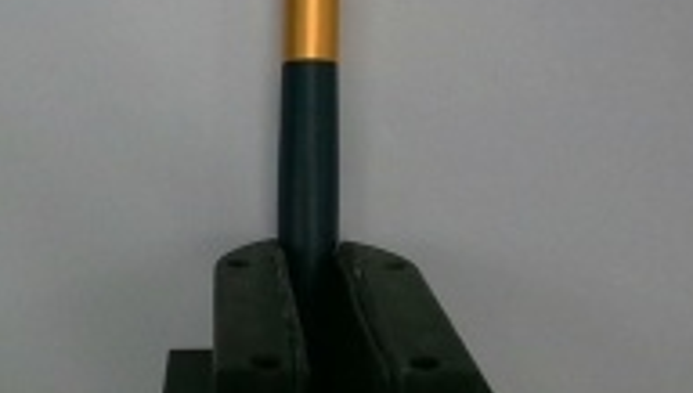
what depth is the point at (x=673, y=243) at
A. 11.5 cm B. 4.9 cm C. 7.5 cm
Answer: A
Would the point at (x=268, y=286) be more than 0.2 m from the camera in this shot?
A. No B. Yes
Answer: A
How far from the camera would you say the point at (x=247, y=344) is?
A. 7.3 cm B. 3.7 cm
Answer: A
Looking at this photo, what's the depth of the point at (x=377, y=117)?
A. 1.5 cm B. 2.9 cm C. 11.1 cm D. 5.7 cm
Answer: C
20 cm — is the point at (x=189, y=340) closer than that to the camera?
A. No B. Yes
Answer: B
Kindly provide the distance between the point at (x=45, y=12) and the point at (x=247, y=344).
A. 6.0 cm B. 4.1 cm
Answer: A
